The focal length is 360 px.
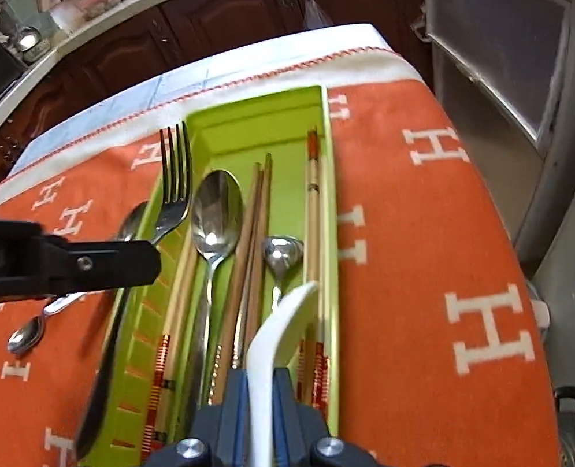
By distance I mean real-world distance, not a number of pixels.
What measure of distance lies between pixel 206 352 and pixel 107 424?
6.9cm

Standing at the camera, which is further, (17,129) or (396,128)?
(17,129)

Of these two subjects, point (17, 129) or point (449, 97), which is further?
point (449, 97)

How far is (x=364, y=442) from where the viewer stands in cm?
14.2

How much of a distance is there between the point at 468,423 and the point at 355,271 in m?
0.106

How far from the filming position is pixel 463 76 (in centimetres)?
78.5

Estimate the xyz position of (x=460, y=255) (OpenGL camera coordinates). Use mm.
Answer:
(103, -10, -192)

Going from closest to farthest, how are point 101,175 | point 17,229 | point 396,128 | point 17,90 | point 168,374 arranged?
1. point 17,229
2. point 168,374
3. point 396,128
4. point 101,175
5. point 17,90

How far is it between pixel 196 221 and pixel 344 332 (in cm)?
12.1

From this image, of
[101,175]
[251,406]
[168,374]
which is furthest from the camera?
[101,175]

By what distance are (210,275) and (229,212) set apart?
1.69 inches

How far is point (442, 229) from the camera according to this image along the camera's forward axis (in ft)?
0.677

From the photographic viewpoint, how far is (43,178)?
0.414 metres

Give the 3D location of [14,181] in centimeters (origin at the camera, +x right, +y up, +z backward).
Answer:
(-45.5, 10.9, -46.4)

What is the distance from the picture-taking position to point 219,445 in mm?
76

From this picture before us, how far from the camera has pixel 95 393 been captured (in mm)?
142

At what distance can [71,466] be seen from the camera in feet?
0.519

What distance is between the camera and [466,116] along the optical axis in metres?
0.852

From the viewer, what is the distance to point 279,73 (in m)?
0.387

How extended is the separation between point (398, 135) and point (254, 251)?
152 millimetres

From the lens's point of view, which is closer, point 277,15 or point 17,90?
point 17,90

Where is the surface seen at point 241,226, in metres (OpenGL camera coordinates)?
(-0.030, 0.005, -0.232)

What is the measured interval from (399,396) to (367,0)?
104.8 cm
